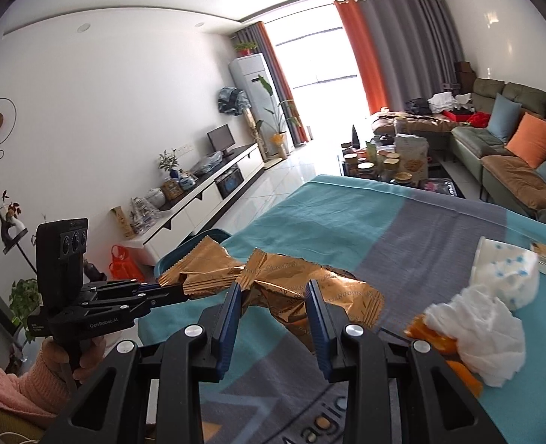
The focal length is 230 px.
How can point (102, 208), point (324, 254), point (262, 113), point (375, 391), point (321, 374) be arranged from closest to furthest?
point (375, 391) < point (321, 374) < point (324, 254) < point (102, 208) < point (262, 113)

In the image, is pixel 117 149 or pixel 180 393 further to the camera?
pixel 117 149

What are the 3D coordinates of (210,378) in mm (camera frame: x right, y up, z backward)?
(-21, -52, -62)

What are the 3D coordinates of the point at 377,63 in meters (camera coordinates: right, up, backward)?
(1.538, 2.366, -2.568)

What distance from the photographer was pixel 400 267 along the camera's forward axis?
9.16 inches

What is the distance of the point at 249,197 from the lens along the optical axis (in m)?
2.586

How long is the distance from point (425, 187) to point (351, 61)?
3135 millimetres

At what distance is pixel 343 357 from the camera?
64 mm

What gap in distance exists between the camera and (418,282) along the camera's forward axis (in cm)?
20.6

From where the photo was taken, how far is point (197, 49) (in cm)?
244.6

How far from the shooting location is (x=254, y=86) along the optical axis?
3045 millimetres

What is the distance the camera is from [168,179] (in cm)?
209.5

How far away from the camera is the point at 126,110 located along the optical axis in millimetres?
1700

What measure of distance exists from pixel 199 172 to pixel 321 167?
142.4 cm

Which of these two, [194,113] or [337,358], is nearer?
[337,358]

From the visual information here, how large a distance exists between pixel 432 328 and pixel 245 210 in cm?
222.7

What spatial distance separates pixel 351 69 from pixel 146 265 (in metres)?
3.820

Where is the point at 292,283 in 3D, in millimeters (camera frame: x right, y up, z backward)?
(11, -36, -130)

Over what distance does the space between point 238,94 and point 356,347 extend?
344.3cm

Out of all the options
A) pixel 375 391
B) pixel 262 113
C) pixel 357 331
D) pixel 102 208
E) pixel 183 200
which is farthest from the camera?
pixel 262 113

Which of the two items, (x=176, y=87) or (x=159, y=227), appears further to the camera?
(x=176, y=87)

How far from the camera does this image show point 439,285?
188 millimetres

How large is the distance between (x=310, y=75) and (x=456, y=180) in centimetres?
289.6
